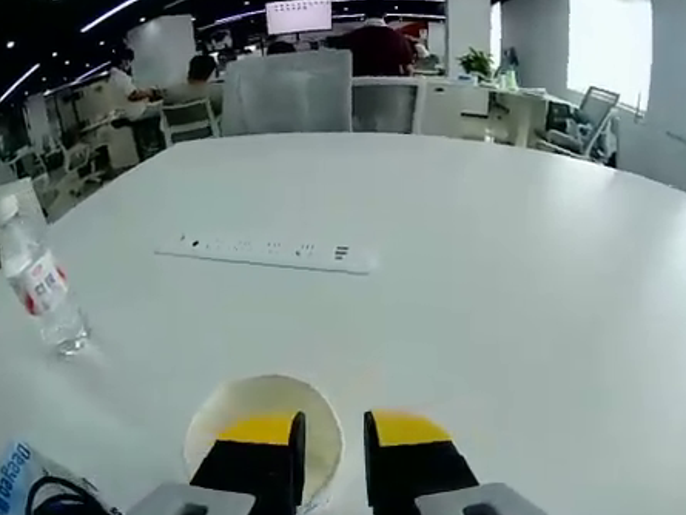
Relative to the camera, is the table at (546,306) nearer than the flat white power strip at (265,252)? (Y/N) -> Y
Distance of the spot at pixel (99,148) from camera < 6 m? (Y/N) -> Y
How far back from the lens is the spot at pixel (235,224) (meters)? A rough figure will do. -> about 0.46 m
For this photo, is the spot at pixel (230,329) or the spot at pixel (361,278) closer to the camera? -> the spot at pixel (230,329)
